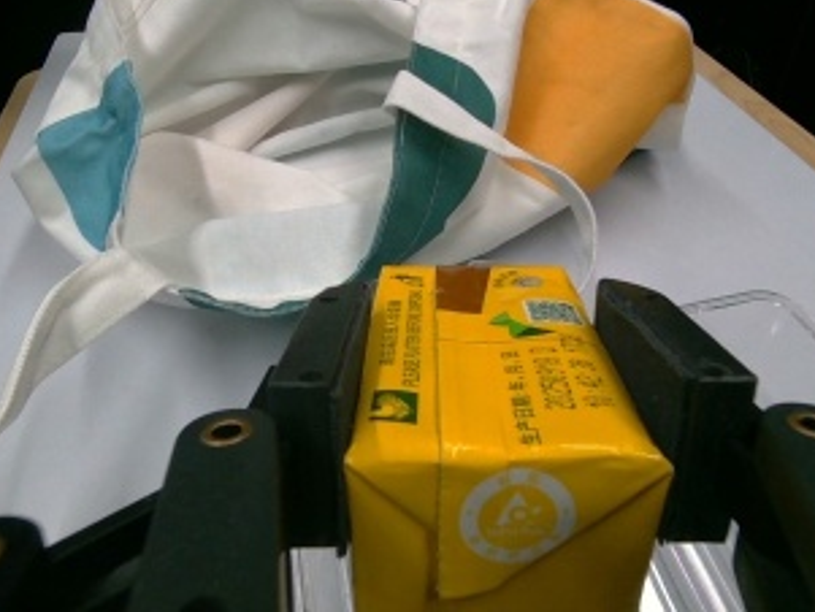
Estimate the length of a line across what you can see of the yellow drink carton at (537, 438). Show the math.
Real size ~ 3.5 cm
Opposite edges: (353, 438), (648, 438)
Apparent size = 648 - 353 = 295 px
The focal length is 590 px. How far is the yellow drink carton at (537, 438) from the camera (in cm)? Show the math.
Depth = focal length * real size / apparent size = 590 * 3.5 / 295 = 7.0 cm
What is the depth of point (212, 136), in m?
0.353
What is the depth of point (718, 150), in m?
0.392
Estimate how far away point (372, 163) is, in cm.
36.4
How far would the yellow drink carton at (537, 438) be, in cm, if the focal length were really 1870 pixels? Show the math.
Depth = focal length * real size / apparent size = 1870 * 3.5 / 295 = 22.2 cm
